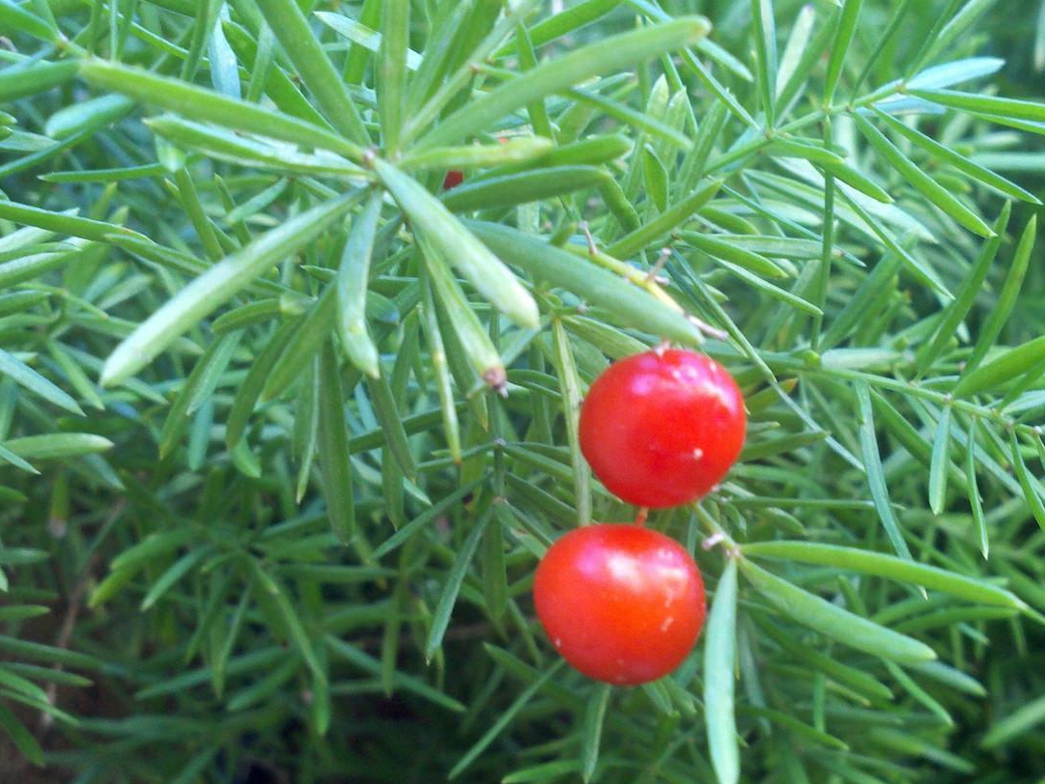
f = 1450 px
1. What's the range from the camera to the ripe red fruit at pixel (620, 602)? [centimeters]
The camera is 6.7 cm from the ripe red fruit at pixel (620, 602).
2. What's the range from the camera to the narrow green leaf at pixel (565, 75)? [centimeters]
The camera is 6.2 cm from the narrow green leaf at pixel (565, 75).
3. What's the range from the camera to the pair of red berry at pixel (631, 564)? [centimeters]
The camera is 6.8 cm from the pair of red berry at pixel (631, 564).
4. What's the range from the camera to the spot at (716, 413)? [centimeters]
The camera is 6.8 cm from the spot at (716, 413).
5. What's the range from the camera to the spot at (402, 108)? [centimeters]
The camera is 6.6 cm from the spot at (402, 108).
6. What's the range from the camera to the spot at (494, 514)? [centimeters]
The camera is 8.3 cm from the spot at (494, 514).
